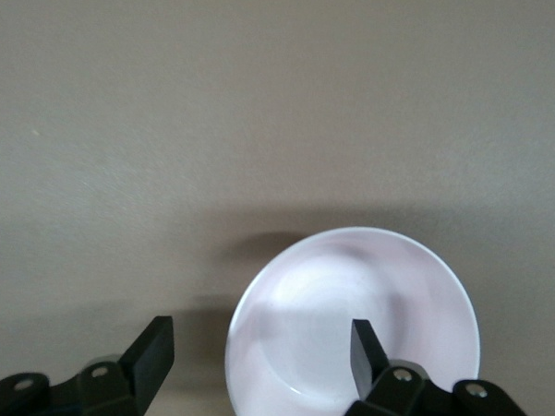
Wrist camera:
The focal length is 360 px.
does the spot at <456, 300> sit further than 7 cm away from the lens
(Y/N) Y
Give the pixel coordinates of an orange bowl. I'd need a view that shows the orange bowl, and this one doesn't.
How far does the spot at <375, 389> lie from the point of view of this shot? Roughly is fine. 10 cm
